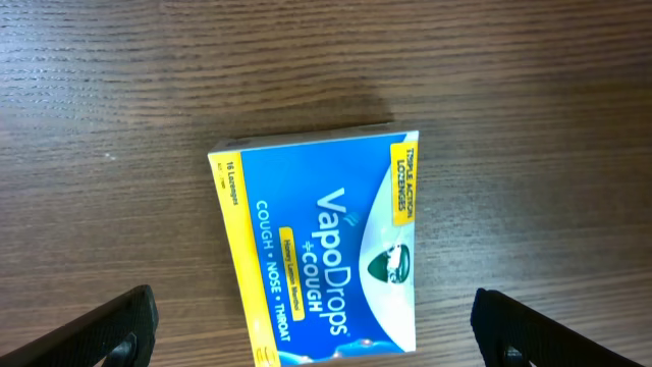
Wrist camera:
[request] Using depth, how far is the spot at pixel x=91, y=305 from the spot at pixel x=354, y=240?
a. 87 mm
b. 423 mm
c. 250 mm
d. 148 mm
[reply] d. 148 mm
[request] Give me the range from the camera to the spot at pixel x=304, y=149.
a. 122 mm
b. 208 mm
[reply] a. 122 mm
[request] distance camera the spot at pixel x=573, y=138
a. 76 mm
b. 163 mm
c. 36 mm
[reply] b. 163 mm
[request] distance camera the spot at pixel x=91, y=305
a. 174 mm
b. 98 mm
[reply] a. 174 mm
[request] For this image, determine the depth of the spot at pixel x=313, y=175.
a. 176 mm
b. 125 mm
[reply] b. 125 mm
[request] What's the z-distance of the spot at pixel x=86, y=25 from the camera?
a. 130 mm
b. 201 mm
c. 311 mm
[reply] a. 130 mm
